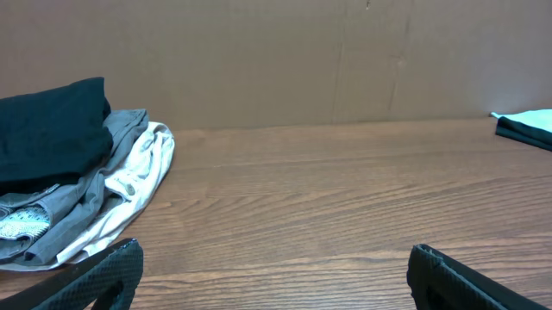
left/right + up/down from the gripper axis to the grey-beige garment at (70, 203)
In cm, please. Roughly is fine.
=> left by 22; down by 11
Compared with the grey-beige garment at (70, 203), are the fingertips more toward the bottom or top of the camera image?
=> bottom
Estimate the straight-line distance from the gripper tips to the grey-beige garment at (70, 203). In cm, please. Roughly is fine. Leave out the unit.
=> 30
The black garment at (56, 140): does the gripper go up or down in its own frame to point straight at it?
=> down
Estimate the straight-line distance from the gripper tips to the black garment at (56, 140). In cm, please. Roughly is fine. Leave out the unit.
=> 35
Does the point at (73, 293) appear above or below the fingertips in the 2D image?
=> below
